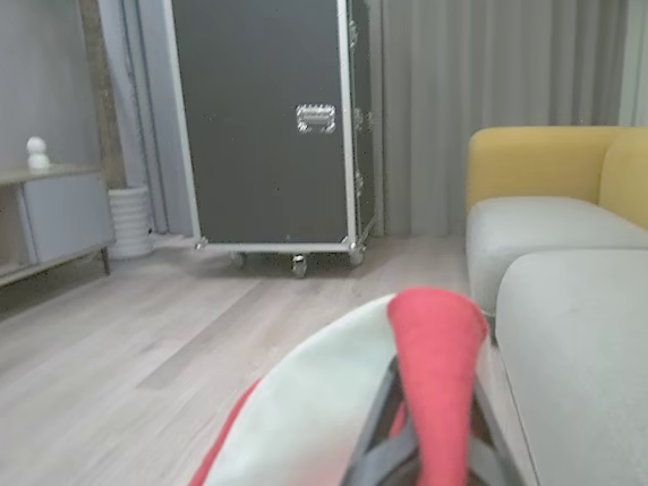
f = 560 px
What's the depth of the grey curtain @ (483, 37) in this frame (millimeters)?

About 3269 mm.

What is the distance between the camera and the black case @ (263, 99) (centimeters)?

About 242.0 cm.

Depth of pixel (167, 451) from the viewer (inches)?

About 47.8 in.

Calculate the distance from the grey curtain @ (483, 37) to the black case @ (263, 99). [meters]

About 1.557 m.

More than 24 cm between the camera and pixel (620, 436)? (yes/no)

Yes.

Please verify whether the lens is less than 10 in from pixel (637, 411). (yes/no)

No.

